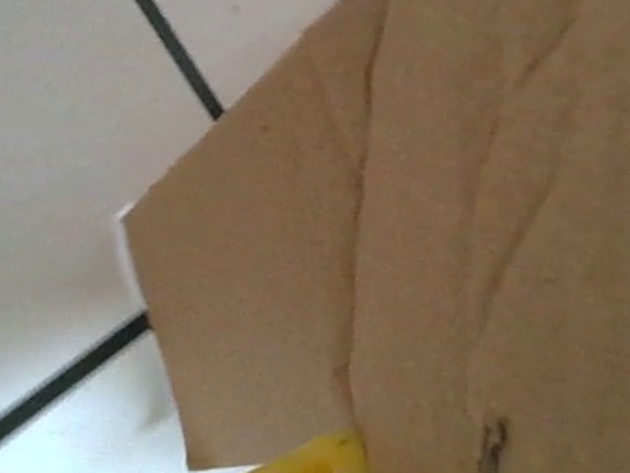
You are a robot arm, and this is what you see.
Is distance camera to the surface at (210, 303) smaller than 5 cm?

no

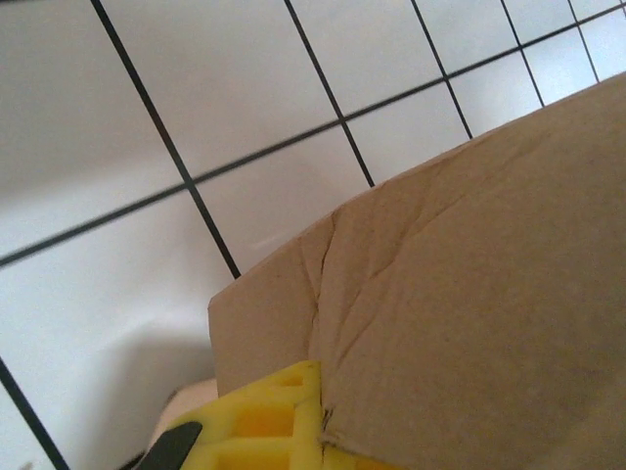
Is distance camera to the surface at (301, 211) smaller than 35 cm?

yes

